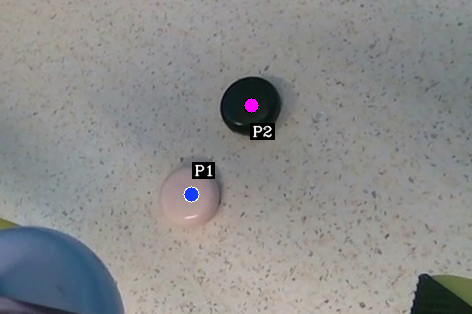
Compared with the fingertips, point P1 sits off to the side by 5 mm to the left.
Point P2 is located 292 mm from the end effector's fingertips.
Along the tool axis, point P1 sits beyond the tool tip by 239 mm.
